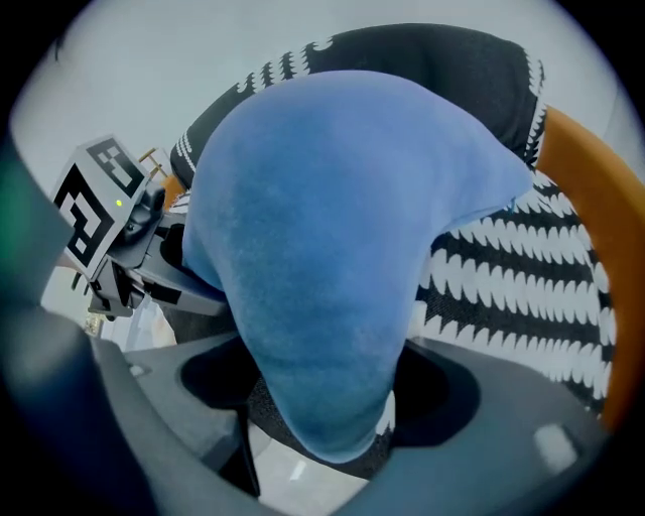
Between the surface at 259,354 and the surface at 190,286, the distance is 0.072 metres.
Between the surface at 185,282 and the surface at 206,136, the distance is 0.662 metres.
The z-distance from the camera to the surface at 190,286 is 0.086 metres.
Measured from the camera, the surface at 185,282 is 0.084 metres away.
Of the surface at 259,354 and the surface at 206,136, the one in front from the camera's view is the surface at 259,354.
